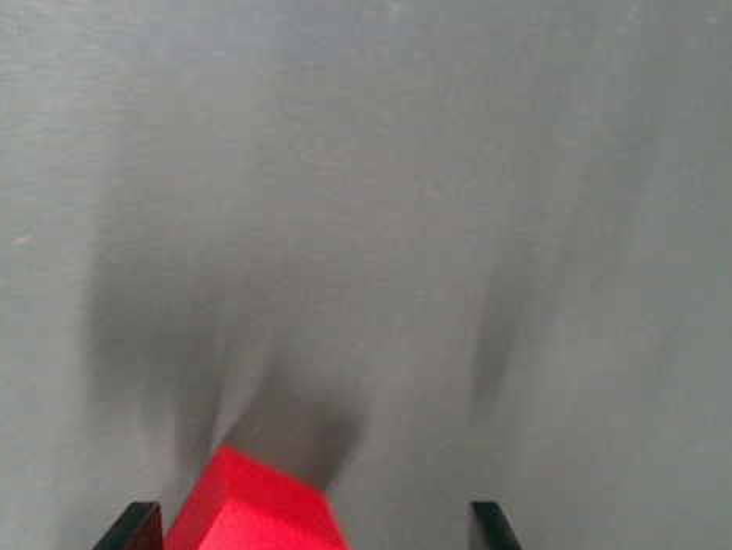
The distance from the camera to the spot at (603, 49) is 0.187 metres.
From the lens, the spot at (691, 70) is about 0.196 metres away.
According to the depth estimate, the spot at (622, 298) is 0.197 metres from the camera.
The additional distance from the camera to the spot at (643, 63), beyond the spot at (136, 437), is 0.032 metres.
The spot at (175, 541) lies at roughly 0.149 metres from the camera.
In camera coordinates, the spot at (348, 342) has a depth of 0.173 metres.
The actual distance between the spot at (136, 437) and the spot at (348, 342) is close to 0.063 metres.
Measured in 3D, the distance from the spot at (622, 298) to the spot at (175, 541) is 0.151 metres.
